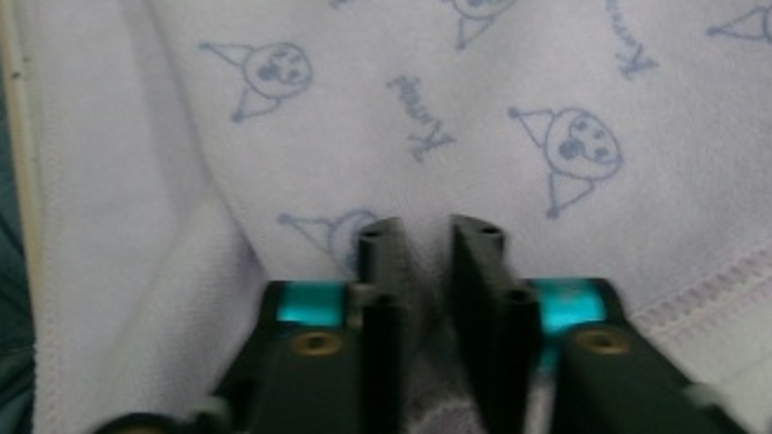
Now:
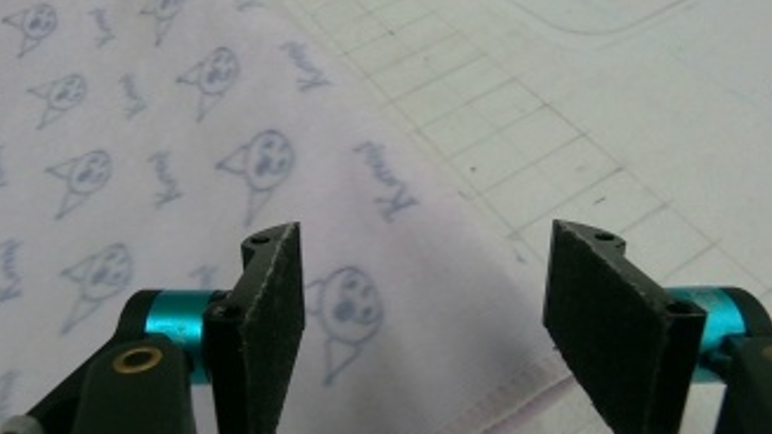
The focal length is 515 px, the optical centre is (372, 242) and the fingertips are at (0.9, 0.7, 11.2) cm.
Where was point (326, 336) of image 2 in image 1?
[550, 170]
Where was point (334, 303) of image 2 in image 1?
[559, 140]
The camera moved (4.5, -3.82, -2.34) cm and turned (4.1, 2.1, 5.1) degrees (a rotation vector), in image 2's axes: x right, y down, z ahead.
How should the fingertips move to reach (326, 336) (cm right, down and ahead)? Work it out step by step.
Match in image 1: (550, 170)
Lens distortion: small
Without the rotation = (550, 170) rotated by (-4.1, -2.1, -5.1) degrees = (522, 193)
Disparity in x = 522 - 326 = 196 px
Pixels from centre = 522 - 372 = 150 px
Depth = (focal length * move right - pixels from centre * move ahead) / disparity = (515 * 4.5 - 150 * (-2.34)) / 196 = (2317.5 - (-351)) / 196 = 2668.5 / 196 = 13.6 cm
Right of the camera = (x - centre x) * depth / focal length = (326 - 372) * 13.6 / 515 = -1.2 cm
Down from the camera = (y - centre y) * depth / focal length = (336 - 242) * 13.6 / 515 = 2.5 cm
From the fingertips = (right, down, depth) - fingertips = (-1.2, 2.5, 13.6) - (0.9, 0.7, 11.2) = (-2.1, 1.8, 2.4) cm
Between the fingers? no
